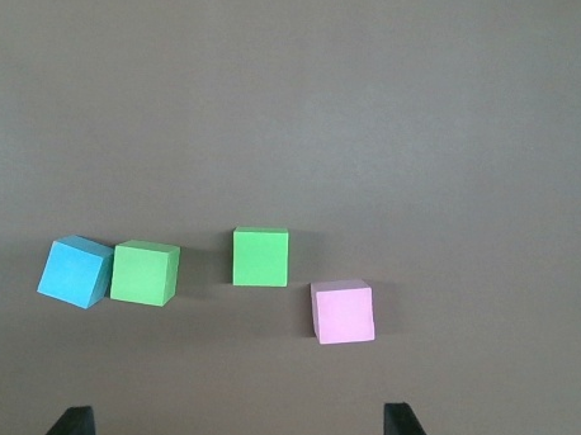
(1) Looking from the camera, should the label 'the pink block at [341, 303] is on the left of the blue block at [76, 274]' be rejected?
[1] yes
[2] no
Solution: 1
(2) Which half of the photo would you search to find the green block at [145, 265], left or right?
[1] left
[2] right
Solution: 1
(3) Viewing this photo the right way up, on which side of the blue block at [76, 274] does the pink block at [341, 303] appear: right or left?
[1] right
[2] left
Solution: 1
